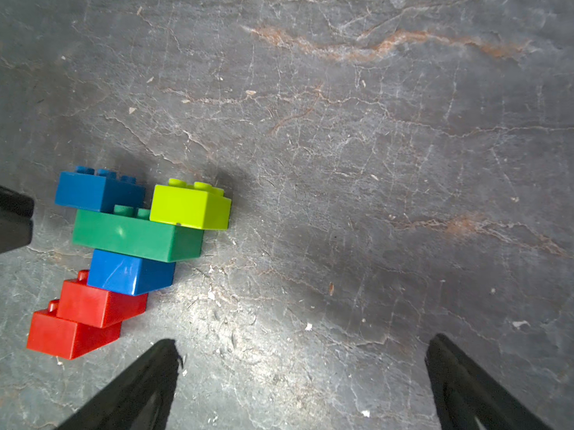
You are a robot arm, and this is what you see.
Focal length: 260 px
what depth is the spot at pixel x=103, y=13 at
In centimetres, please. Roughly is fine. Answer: It's about 21 cm away.
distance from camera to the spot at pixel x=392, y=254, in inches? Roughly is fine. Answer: 6 in or so.
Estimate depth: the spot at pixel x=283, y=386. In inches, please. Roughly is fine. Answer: Depth: 6 in.
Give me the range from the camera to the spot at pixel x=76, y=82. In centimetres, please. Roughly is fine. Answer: Depth: 21 cm.
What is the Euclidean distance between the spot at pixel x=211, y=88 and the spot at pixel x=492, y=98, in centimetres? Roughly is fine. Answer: The distance is about 18 cm.
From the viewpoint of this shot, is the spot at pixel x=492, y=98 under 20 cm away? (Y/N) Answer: Y
